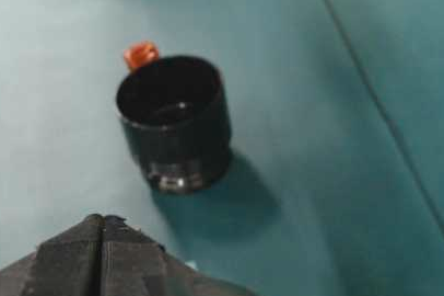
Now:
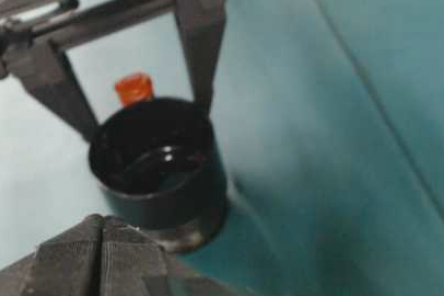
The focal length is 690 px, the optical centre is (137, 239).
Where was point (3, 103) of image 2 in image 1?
[42, 136]
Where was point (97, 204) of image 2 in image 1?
hidden
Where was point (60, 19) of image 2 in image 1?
moved
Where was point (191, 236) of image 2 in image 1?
hidden
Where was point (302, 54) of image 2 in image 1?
[342, 109]
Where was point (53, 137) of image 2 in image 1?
[90, 173]
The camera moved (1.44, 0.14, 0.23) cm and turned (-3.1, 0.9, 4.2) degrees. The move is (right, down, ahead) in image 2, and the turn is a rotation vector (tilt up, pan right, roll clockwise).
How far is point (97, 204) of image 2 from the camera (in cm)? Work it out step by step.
Same point in image 1: hidden, so can't triangulate
Depth by eye ≈ 45.0 cm
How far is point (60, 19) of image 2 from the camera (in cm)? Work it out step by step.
Same point in image 1: it moved, so can't triangulate
Depth by eye ≈ 34.3 cm
